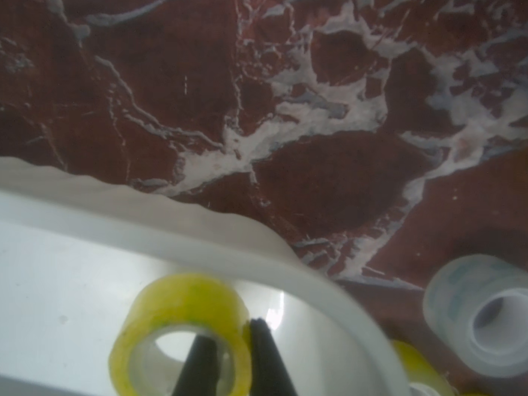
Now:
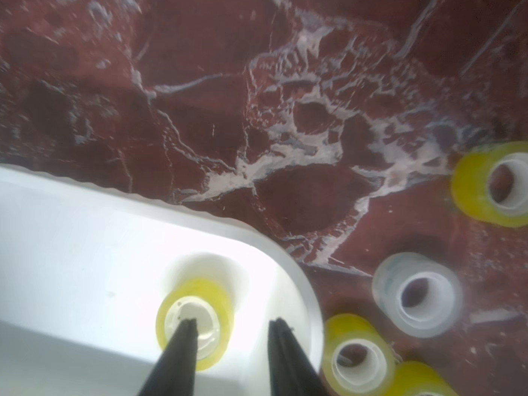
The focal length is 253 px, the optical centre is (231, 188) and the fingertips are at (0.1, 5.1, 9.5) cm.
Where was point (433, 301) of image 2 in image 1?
[518, 324]
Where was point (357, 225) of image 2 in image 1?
[405, 219]
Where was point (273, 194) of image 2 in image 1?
[281, 181]
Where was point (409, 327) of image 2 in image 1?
[483, 363]
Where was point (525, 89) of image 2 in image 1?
out of view
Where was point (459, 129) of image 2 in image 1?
out of view
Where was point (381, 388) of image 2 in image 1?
out of view
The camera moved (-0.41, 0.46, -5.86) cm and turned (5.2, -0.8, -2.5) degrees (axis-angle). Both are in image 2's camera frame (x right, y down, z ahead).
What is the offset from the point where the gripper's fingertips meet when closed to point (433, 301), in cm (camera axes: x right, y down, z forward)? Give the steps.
Match in image 1: (518, 324)
Lens distortion: small
With the camera's turn undone = (518, 324) rotated by (-5.2, 0.8, 2.5) degrees = (536, 372)
Parallax in x = 536 - 433 = 103 px
Pixels from centre = 536 - 231 = 305 px
Depth = (focal length * move right - pixels from centre * move ahead) / parallax = (253 * (-0.41) - 305 * (-5.86)) / 103 = (-103.73 - (-1787.3)) / 103 = 1683.57 / 103 = 16.3 cm
Right of the camera ~ 13.0 cm
Down from the camera ~ 6.8 cm
From the fingertips = (right, down, depth) - fingertips = (13.0, 6.8, 16.3) - (0.1, 5.1, 9.5) = (12.9, 1.7, 6.8) cm
Between the fingers? no
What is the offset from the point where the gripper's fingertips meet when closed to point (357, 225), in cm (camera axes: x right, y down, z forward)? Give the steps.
Match in image 1: (405, 219)
Lens distortion: small
With the camera's turn undone = (405, 219) rotated by (-5.2, 0.8, 2.5) degrees = (411, 251)
Parallax in x = 411 - 357 = 54 px
Pixels from centre = 411 - 231 = 180 px
Depth = (focal length * move right - pixels from centre * move ahead) / parallax = (253 * (-0.41) - 180 * (-5.86)) / 54 = (-103.73 - (-1054.8)) / 54 = 951.07 / 54 = 17.6 cm
Right of the camera ~ 8.7 cm
Down from the camera ~ 2.4 cm
From the fingertips = (right, down, depth) - fingertips = (8.7, 2.4, 17.6) - (0.1, 5.1, 9.5) = (8.6, -2.7, 8.1) cm
Between the fingers? no
